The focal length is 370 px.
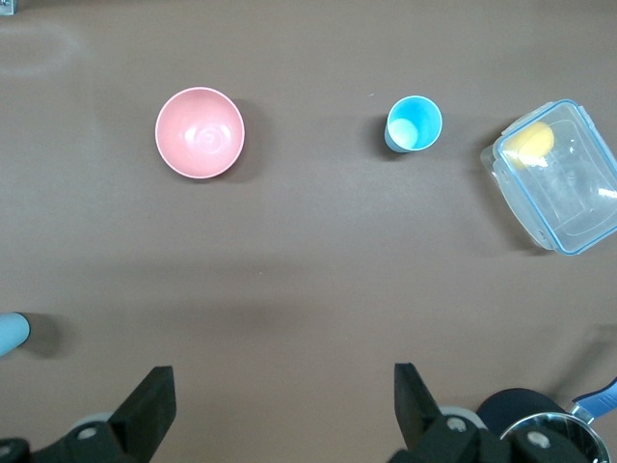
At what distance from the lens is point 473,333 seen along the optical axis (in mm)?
612

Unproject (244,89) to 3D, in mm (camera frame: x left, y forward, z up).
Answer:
(107, 599, 232)

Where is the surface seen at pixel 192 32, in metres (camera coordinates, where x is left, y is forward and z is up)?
(0.191, 0.596, 0.323)

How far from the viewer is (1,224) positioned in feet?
2.03

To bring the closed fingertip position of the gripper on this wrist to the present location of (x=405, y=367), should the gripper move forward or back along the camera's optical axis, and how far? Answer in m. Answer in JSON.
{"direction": "back", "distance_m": 0.023}

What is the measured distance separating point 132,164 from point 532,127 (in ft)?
2.03

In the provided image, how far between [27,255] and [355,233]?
0.55 metres

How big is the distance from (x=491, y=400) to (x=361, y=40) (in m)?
0.62

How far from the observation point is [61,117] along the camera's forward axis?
0.61 metres

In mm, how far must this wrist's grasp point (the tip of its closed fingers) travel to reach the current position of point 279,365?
487

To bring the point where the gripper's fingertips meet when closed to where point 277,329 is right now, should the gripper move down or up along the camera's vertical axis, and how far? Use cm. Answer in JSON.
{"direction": "down", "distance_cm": 10.0}

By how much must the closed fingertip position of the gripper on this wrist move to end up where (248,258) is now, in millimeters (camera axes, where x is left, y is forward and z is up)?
(92, 449, 17)

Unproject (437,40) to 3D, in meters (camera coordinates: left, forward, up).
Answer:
(-0.201, 0.589, 0.306)

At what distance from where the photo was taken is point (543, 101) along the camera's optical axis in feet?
1.94

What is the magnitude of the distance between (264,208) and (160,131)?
0.20 m

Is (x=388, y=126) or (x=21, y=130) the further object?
(x=21, y=130)

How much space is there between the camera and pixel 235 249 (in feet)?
2.01

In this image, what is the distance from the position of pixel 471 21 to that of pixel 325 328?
0.55 metres

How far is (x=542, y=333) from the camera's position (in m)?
0.61

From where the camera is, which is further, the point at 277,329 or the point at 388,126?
the point at 277,329

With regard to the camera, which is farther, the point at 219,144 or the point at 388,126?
the point at 219,144

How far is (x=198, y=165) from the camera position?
591 millimetres

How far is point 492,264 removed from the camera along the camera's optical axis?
60.6cm

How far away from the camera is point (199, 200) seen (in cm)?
61.0

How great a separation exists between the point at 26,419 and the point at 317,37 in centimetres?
80.6
